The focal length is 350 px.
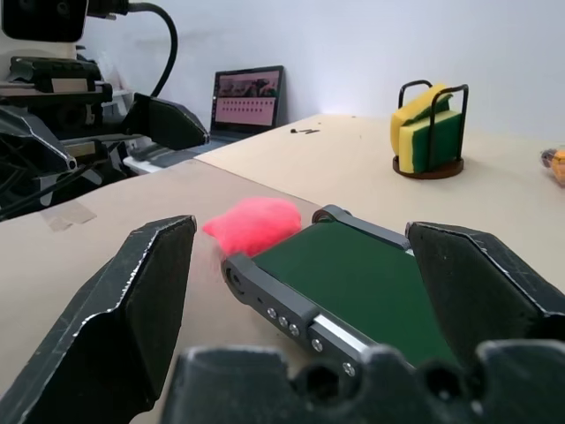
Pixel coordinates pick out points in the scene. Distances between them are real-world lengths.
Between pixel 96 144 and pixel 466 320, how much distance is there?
0.216m

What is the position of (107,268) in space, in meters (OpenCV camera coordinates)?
(-0.032, 0.011, 0.065)

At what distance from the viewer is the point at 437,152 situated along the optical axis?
499 millimetres

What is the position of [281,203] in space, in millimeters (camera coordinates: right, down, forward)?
(3, -8, 392)

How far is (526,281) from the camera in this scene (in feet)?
0.205

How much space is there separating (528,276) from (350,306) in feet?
0.546

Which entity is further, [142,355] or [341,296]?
[341,296]

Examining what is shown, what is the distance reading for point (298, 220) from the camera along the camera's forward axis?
37.9cm

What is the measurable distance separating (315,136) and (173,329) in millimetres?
772

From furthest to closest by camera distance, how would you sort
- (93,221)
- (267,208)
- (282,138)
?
(282,138) → (93,221) → (267,208)

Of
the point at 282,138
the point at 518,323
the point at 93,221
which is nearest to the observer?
the point at 518,323

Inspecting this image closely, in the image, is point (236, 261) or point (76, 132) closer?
point (76, 132)

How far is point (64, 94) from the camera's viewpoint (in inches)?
7.62

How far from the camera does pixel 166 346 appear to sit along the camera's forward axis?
0.073m

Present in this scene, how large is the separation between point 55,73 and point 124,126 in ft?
0.158

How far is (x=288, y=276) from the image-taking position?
0.850 ft

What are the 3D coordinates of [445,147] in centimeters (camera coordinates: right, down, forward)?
(24.1, -9.1, 50.1)

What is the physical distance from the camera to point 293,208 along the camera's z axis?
0.388 meters

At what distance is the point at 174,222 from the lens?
8.7 centimetres

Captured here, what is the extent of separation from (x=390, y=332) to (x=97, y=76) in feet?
0.749

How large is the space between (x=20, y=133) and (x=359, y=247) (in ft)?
0.759

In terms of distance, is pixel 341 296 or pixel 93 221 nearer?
pixel 341 296

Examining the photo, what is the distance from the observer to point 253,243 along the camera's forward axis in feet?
1.148
